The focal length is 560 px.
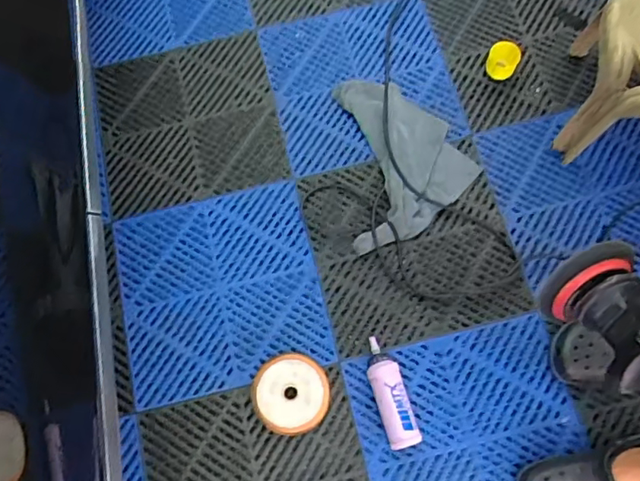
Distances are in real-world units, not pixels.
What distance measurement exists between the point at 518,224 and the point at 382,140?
34.6cm

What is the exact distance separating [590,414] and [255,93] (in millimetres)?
954

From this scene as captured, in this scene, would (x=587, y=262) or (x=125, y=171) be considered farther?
(x=125, y=171)

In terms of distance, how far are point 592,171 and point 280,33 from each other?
0.78m

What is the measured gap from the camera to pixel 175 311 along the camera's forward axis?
1.13 m

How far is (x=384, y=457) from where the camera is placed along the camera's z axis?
40.29 inches

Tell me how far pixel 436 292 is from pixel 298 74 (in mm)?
605

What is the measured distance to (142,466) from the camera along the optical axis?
40.95 inches

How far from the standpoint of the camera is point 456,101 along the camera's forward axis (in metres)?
1.26

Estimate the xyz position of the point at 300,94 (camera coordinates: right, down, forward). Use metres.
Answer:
(-0.045, -0.339, 1.300)

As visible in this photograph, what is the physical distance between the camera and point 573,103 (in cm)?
121.4

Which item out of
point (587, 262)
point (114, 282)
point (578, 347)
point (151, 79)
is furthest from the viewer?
point (151, 79)

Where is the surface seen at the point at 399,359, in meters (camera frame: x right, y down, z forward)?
(0.153, 0.230, 1.077)

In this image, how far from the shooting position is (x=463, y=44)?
1.30 meters

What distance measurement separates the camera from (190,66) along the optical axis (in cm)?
132.9

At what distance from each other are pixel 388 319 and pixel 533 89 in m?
0.61

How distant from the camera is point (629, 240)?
1.11 m

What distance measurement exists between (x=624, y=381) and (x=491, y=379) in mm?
354

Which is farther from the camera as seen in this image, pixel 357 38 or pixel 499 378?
pixel 357 38

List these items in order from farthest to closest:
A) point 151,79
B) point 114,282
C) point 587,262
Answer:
point 151,79 → point 114,282 → point 587,262

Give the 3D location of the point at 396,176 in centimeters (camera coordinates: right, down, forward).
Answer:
(16.2, -13.6, 118.6)

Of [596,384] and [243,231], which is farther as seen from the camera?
[243,231]

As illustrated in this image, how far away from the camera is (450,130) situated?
4.056 feet
